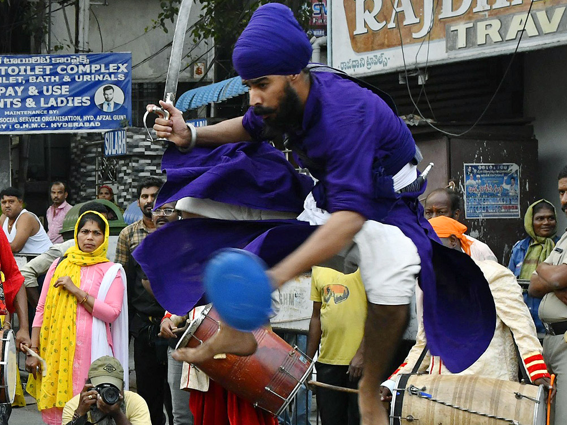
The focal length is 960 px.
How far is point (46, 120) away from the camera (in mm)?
14319

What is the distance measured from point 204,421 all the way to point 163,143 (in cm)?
215

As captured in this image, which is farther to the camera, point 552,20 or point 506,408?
point 552,20

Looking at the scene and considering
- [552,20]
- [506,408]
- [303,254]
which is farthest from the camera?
[552,20]

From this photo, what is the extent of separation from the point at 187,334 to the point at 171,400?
6.34ft

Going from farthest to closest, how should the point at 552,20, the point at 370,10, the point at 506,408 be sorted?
the point at 370,10, the point at 552,20, the point at 506,408

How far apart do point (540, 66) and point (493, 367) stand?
546cm

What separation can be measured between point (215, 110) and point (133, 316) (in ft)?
34.1

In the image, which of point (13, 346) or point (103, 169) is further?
point (103, 169)

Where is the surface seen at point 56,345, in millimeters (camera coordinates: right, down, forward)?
(-1474, 864, 6266)

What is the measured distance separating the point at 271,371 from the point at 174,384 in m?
1.11

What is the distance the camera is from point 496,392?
16.4 ft

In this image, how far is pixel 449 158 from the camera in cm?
931

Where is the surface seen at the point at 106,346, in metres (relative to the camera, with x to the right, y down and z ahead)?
(-1.16, 0.88, 6.32)

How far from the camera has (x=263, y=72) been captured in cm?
306

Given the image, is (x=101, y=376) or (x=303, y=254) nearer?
(x=303, y=254)

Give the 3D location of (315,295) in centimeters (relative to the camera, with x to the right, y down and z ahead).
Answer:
(21, 56, 644)

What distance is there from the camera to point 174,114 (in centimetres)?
359

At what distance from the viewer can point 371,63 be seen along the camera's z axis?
9997 mm

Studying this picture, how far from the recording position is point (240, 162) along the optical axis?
143 inches

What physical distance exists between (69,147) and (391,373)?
546 inches

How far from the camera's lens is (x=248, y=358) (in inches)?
201

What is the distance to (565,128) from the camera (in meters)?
9.64
